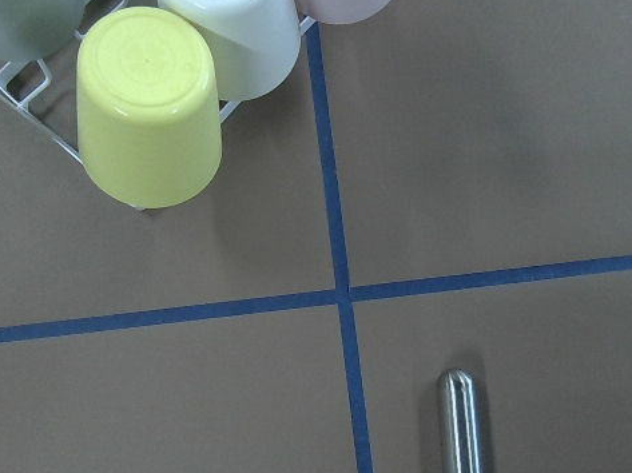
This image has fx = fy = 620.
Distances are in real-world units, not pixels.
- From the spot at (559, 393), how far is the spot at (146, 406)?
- It comes to 10.6 in.
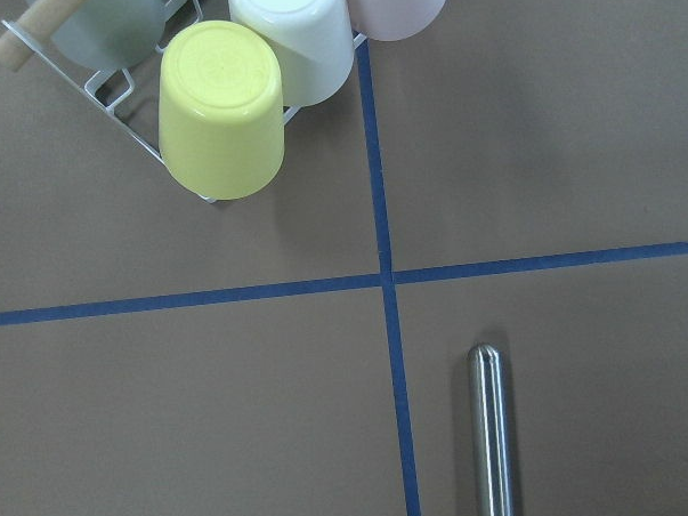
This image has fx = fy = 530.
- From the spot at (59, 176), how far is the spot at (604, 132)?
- It comes to 16.7 in.
